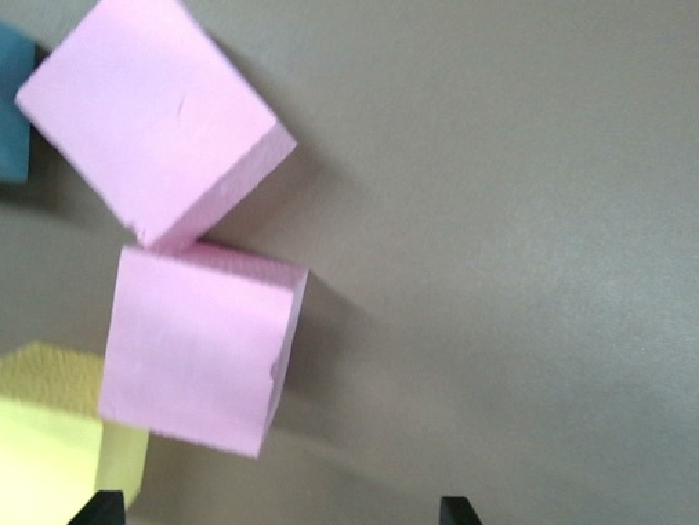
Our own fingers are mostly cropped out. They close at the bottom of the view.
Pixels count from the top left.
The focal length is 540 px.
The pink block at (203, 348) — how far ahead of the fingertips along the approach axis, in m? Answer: Around 0.025 metres.
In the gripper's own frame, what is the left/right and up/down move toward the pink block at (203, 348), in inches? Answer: 1.1 inches left, then 2.0 inches up.
